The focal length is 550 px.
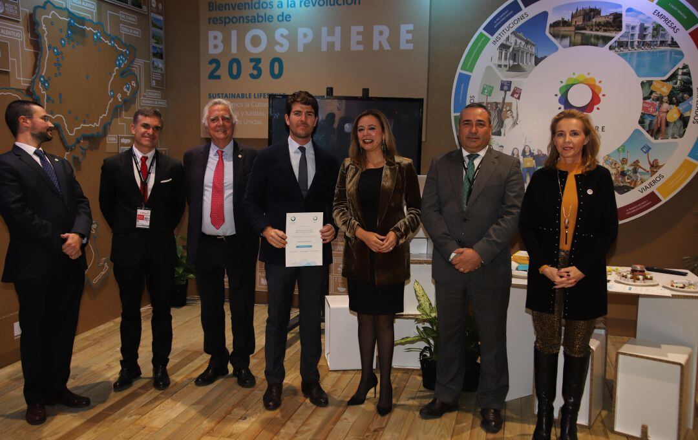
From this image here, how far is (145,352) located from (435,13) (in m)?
3.75

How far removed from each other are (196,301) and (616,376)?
405cm

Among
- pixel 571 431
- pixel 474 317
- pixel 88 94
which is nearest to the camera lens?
pixel 571 431

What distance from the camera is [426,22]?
4.92 m

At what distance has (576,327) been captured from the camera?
269 centimetres

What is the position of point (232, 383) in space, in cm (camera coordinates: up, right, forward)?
(-106, -76, 358)

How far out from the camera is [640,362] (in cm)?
288

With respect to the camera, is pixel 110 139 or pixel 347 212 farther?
pixel 110 139

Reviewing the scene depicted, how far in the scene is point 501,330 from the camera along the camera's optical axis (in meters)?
3.00

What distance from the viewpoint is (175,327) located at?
15.7ft

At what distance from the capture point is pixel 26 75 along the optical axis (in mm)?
4023

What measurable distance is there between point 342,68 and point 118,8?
206cm

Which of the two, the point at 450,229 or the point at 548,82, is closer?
the point at 450,229

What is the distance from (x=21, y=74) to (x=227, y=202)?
1.99 m

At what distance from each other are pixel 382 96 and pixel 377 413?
116 inches

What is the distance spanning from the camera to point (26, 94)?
13.2 ft

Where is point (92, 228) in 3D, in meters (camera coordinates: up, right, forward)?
(-0.08, -2.21, 4.75)

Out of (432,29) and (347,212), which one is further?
(432,29)

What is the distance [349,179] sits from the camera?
3.01m

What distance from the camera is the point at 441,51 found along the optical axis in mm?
4977

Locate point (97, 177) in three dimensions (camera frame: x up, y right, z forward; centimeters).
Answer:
(37, -219, 479)

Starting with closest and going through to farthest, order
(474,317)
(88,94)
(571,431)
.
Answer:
(571,431) < (474,317) < (88,94)

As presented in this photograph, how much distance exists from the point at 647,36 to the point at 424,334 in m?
3.04
